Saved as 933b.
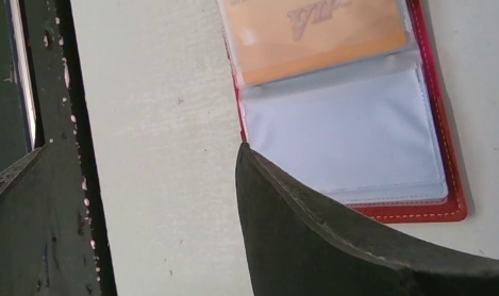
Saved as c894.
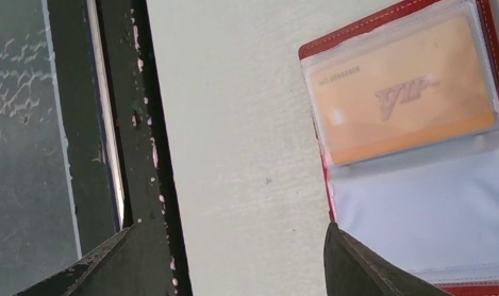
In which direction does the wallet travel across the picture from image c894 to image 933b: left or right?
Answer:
left
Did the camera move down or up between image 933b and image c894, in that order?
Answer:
up
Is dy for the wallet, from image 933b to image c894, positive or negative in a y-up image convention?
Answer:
negative
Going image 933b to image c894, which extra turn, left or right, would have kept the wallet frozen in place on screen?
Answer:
right
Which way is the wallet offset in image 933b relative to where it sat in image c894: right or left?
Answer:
left
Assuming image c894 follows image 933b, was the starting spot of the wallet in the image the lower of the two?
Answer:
no
